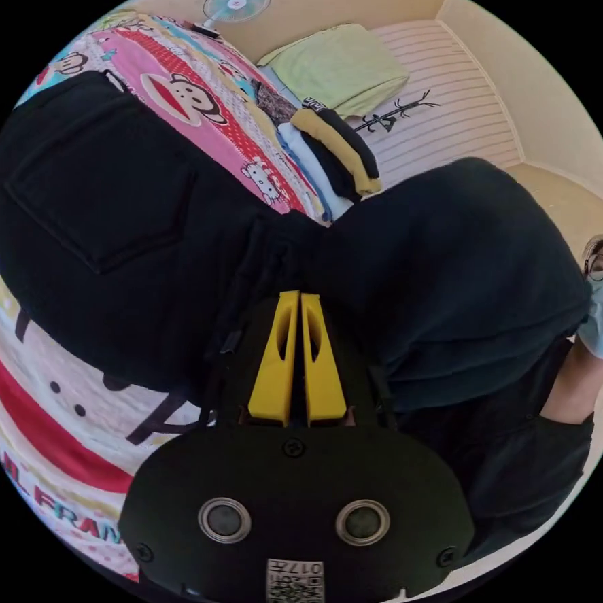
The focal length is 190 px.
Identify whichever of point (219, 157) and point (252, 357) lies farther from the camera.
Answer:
Point (219, 157).
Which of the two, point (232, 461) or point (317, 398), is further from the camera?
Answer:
Point (317, 398).
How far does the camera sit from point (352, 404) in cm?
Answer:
6.3 cm.
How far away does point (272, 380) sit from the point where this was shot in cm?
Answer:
7.1 cm.
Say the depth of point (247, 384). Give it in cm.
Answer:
6.9 cm.
